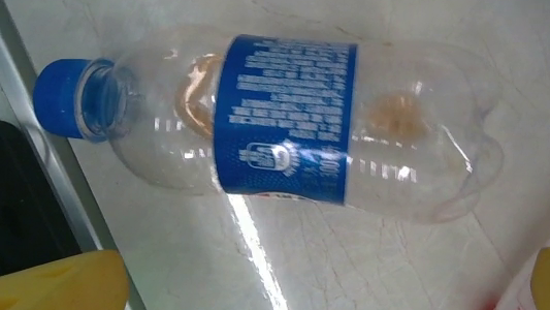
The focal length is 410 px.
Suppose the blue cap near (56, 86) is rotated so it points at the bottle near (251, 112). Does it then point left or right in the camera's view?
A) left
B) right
B
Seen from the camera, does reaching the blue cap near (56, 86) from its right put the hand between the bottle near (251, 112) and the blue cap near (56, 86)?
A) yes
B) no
A
